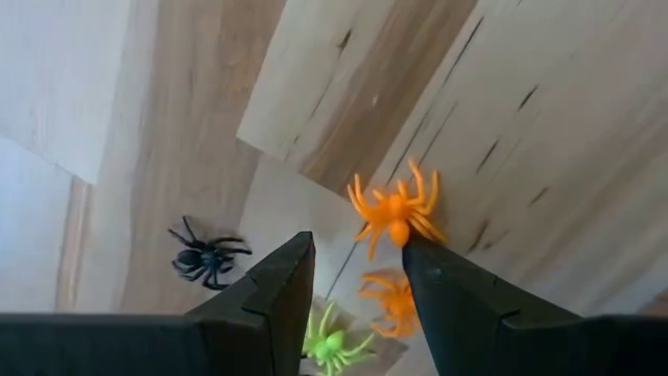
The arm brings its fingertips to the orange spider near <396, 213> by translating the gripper 8 millimeters to the right, 15 millimeters up and 5 millimeters back.
